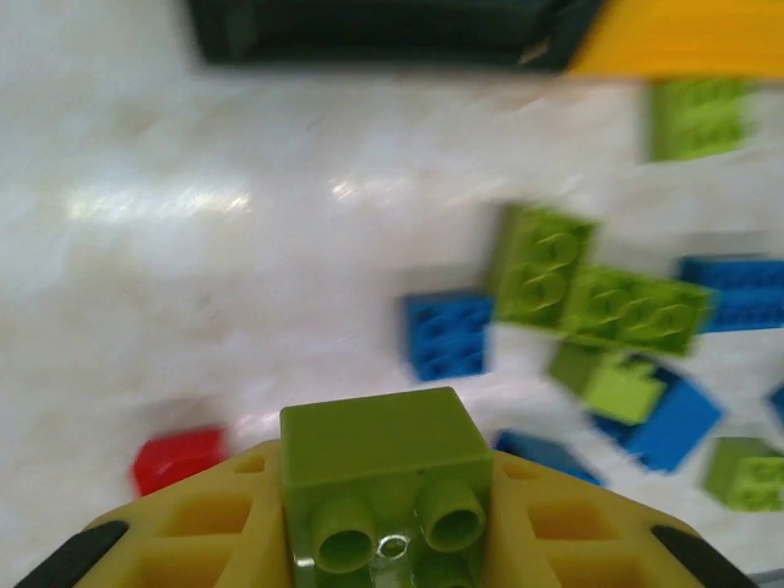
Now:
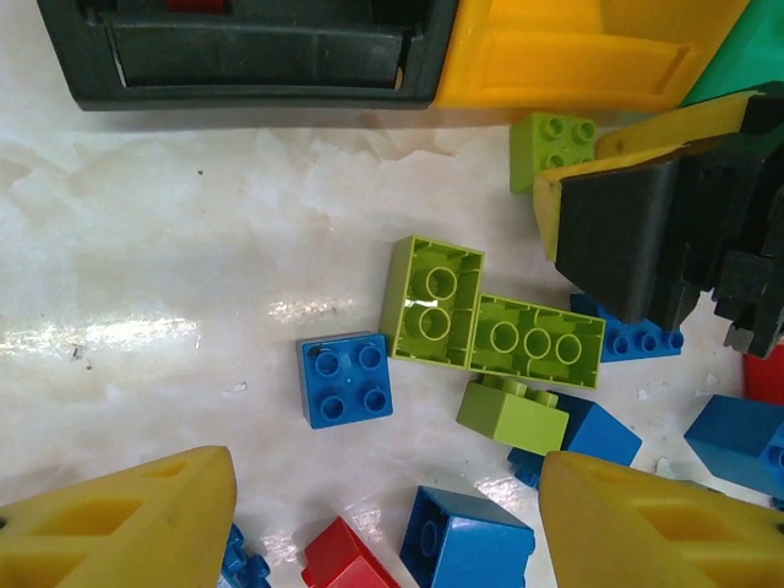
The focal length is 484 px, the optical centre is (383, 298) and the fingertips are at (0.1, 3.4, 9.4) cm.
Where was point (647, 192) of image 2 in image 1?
out of view
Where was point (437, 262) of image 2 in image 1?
[553, 229]
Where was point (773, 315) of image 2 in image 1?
out of view
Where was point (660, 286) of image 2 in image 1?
out of view
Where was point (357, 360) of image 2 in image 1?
[463, 324]
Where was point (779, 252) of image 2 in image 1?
out of view
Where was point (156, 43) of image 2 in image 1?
[290, 4]
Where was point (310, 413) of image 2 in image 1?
[415, 369]
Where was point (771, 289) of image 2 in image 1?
out of view
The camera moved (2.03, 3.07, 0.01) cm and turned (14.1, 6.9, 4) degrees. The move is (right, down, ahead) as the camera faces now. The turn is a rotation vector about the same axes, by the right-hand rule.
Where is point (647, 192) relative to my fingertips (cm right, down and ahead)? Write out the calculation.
Match in image 1: out of view, so can't triangulate
Depth ≈ 14.5 cm
Right of the camera = (x - centre x) · depth / focal length = (647 - 383) · 14.5 / 484 = 7.9 cm
Down from the camera = (y - centre y) · depth / focal length = (192 - 298) · 14.5 / 484 = -3.2 cm
From the fingertips = (right, down, depth) - fingertips = (7.9, -3.2, 14.5) - (0.1, 3.4, 9.4) = (7.8, -6.6, 5.1) cm
Would the fingertips close on that exact spot? no
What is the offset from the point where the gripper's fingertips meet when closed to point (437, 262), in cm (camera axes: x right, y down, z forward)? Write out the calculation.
Match in image 1: (553, 229)
Lens distortion: small
Without the rotation = (553, 229) rotated by (-14.1, -6.9, -4) degrees = (488, 340)
Disparity in y = 340 - 262 = 78 px
Pixels from centre = 340 - 298 = 42 px
Depth = (focal length · move down - pixels from centre · move ahead) / disparity = (484 · 3.07 - 42 · 0.01) / 78 = (1485.88 - 0.42) / 78 = 1485.46 / 78 = 19.0 cm
Right of the camera = (x - centre x) · depth / focal length = (437 - 383) · 19.0 / 484 = 2.1 cm
Down from the camera = (y - centre y) · depth / focal length = (262 - 298) · 19.0 / 484 = -1.4 cm
From the fingertips = (right, down, depth) - fingertips = (2.1, -1.4, 19.0) - (0.1, 3.4, 9.4) = (2.0, -4.8, 9.6) cm
Would the fingertips close on that exact spot? no
